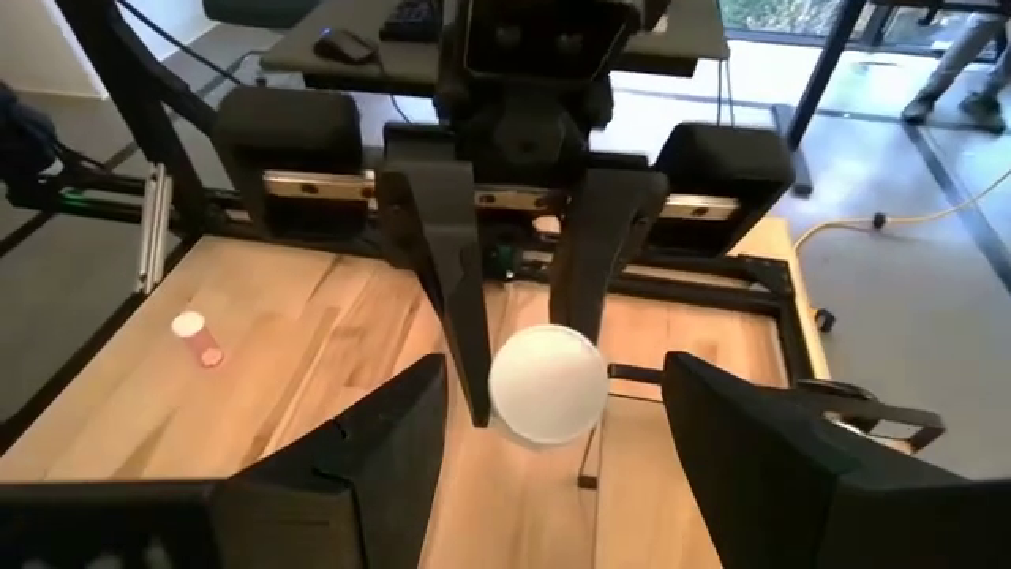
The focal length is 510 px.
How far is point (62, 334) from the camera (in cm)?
154.8
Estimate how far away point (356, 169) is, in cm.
16.5
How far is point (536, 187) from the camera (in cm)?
17.7
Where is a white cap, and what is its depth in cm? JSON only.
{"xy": [548, 369], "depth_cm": 11.1}
